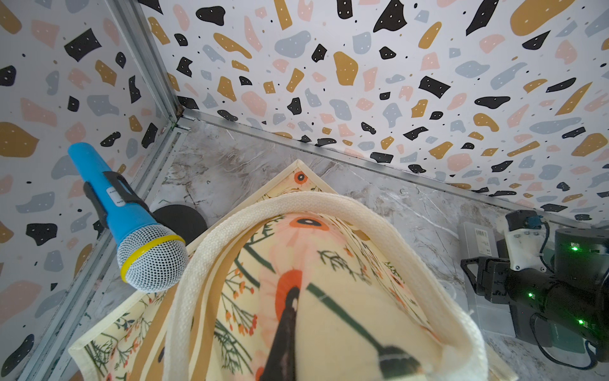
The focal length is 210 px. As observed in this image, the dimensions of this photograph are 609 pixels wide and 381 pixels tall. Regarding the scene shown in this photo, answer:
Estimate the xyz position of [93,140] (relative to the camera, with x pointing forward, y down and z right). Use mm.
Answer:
(353, -92, -344)

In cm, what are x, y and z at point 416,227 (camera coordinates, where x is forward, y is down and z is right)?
(48.9, 6.1, 26.6)

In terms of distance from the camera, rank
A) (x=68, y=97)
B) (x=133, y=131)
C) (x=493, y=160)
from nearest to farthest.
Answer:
(x=68, y=97) < (x=133, y=131) < (x=493, y=160)

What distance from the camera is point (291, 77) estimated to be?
1.320ft

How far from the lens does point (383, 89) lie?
1.272ft

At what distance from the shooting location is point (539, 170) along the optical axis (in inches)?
18.57

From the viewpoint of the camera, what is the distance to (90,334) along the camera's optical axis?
11.41 inches

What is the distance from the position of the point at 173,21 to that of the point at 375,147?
0.45m

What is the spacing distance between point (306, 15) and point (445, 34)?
0.20m

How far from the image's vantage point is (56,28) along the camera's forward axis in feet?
0.89

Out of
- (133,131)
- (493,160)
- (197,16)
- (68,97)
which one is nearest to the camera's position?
(68,97)

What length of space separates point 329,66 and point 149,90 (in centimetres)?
37.0

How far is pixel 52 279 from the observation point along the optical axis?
1.100ft

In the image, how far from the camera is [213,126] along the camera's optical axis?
0.49m

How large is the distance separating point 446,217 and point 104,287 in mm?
697

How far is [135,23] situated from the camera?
35.3cm

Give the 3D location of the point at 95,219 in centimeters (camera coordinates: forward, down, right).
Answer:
(38.7, 3.5, -37.3)

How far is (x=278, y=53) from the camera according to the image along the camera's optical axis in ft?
1.21

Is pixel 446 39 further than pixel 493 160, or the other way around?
pixel 493 160

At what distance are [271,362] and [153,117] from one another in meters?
0.56

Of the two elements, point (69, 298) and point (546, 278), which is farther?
point (69, 298)

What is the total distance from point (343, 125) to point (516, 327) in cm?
51.7

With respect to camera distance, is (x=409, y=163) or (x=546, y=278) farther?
(x=409, y=163)
